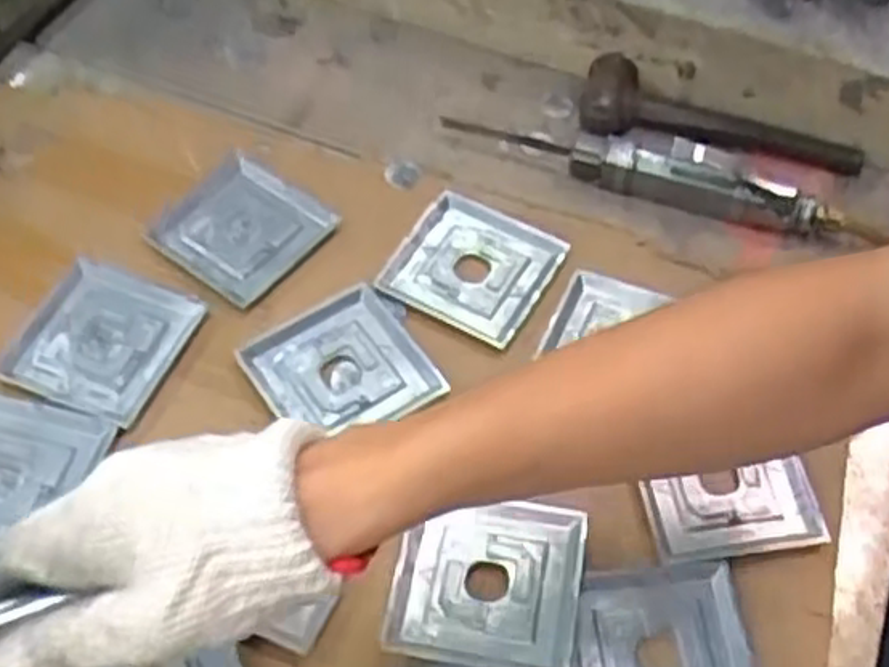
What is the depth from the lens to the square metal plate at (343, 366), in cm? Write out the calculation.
Opposite edges: (269, 410), (411, 335)
Physical span across the view ≈ 9.2 cm
Span in the image = √((411 - 269)² + (410 - 335)²) = 161 px
Focal length ≈ 1010 px
Depth = focal length · physical span / span in the image = 1010 · 9.2 / 161 = 57.7 cm
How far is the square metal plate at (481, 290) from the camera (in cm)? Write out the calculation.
Opposite edges: (406, 236), (539, 300)
Physical span across the view ≈ 9.1 cm
Span in the image = √((539 - 406)² + (300 - 236)²) = 148 px
Depth = focal length · physical span / span in the image = 1010 · 9.1 / 148 = 62.1 cm
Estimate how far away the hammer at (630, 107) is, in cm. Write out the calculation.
Opposite edges: (578, 105), (864, 154)
Physical span across the view ≈ 19.4 cm
Span in the image = √((864 - 578)² + (154 - 105)²) = 290 px
Depth = focal length · physical span / span in the image = 1010 · 19.4 / 290 = 67.6 cm
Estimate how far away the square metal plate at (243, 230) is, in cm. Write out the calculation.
Opposite edges: (194, 277), (288, 182)
Physical span across the view ≈ 8.3 cm
Span in the image = √((288 - 194)² + (277 - 182)²) = 134 px
Depth = focal length · physical span / span in the image = 1010 · 8.3 / 134 = 62.6 cm
